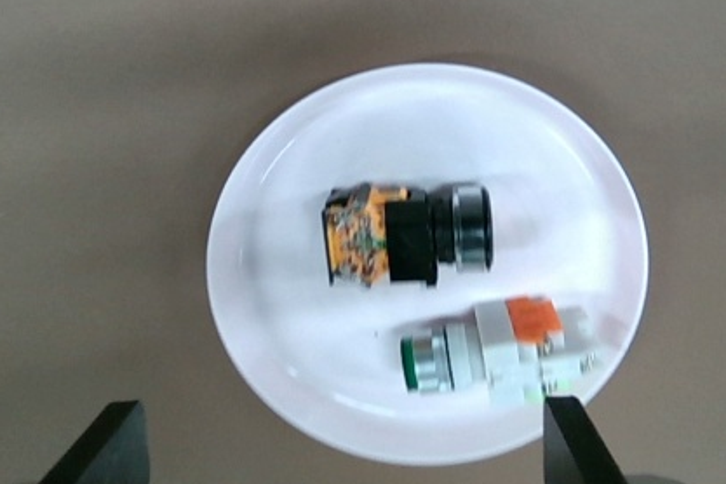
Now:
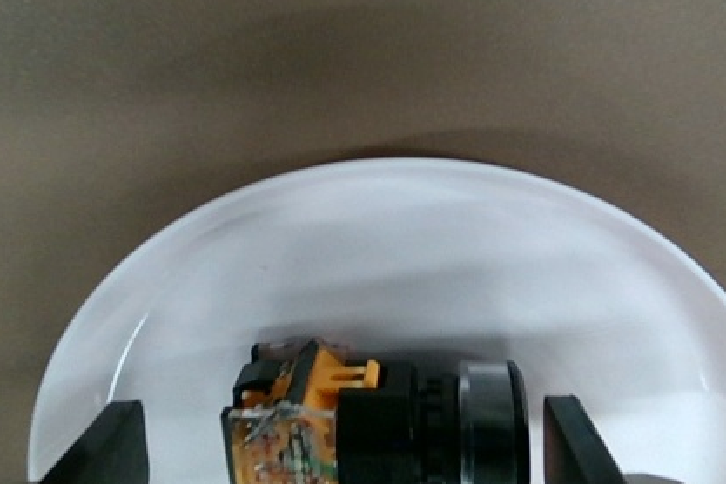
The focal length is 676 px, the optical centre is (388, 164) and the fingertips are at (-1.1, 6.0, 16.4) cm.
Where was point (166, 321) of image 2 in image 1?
[280, 177]
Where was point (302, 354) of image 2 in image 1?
[361, 189]
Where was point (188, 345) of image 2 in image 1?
[294, 190]
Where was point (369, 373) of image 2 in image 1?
[401, 193]
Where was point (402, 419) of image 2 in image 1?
[421, 214]
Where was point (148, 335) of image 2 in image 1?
[270, 185]
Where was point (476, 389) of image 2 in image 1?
[462, 200]
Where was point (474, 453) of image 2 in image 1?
[461, 230]
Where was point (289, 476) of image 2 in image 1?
[359, 248]
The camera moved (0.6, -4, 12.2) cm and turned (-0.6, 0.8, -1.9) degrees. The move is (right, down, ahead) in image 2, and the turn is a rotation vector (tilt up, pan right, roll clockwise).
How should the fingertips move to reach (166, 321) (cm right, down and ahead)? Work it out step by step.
Match in image 1: (280, 177)
Lens distortion: small
Without the rotation = (280, 177) rotated by (0.6, -0.8, 1.9) degrees = (270, 166)
Parallax in y = 166 − 321 = -155 px
Pixels from centre = 166 − 164 = 2 px
Depth = (focal length × move down − pixels from centre × move ahead) / parallax = (676 × (-4) − 2 × 12.2) / (-155) = (-2704 − 24.4) / (-155) = -2728.4 / (-155) = 17.6 cm
Right of the camera = (x − centre x) × depth / focal length = (166 − 388) × 17.6 / 676 = -5.8 cm
Down from the camera = (y − centre y) × depth / focal length = (321 − 164) × 17.6 / 676 = 4.1 cm
From the fingertips = (right, down, depth) − fingertips = (-5.8, 4.1, 17.6) − (-1.1, 6.0, 16.4) = (-4.7, -1.9, 1.2) cm
Between the fingers? no
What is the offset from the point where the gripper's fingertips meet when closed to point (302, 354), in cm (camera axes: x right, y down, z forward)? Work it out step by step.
Match in image 1: (361, 189)
Lens distortion: small
Without the rotation = (361, 189) rotated by (0.6, -0.8, 1.9) degrees = (351, 181)
Parallax in y = 181 − 354 = -173 px
Pixels from centre = 181 − 164 = 17 px
Depth = (focal length × move down − pixels from centre × move ahead) / parallax = (676 × (-4) − 17 × 12.2) / (-173) = (-2704 − 207.4) / (-173) = -2911.4 / (-173) = 16.8 cm
Right of the camera = (x − centre x) × depth / focal length = (302 − 388) × 16.8 / 676 = -2.1 cm
Down from the camera = (y − centre y) × depth / focal length = (354 − 164) × 16.8 / 676 = 4.7 cm
From the fingertips = (right, down, depth) − fingertips = (-2.1, 4.7, 16.8) − (-1.1, 6.0, 16.4) = (-1.0, -1.3, 0.4) cm
Between the fingers? maybe
